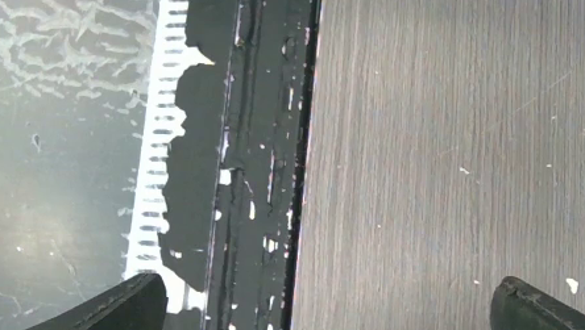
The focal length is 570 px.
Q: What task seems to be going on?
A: No clear task; nothing is being held
Q: Need depth of the spot @ 521,95 from the camera. (in m) No need to be exact. Return JSON.
A: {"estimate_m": 0.40}
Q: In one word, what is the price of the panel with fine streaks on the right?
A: Unknown
Q: How far from the camera would you say pixel 301,183 is, in m? No need to be exact. Return JSON.
A: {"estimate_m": 0.43}
Q: farther from camera: pixel 5,87 or pixel 411,182? Return JSON.
A: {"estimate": "pixel 5,87"}
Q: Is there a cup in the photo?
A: No, there is no cup in the photo.
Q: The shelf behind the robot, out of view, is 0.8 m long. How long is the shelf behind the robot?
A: The shelf behind the robot is 0.8 m long.
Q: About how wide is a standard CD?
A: About 12 cm across
